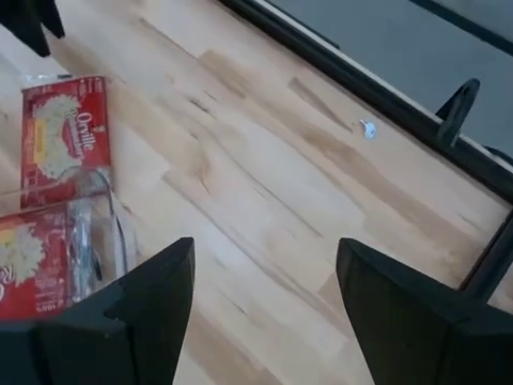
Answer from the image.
Prompt: Would at least one of these be false in the camera view: 'the packet seen at (64, 105) is left of the gripper', 'the gripper is right of the packet seen at (64, 105)'?
Response: no

Prompt: Is a rightward sweep from the image centre the one that risks meeting the packet seen at (64, 105)?
Response: no

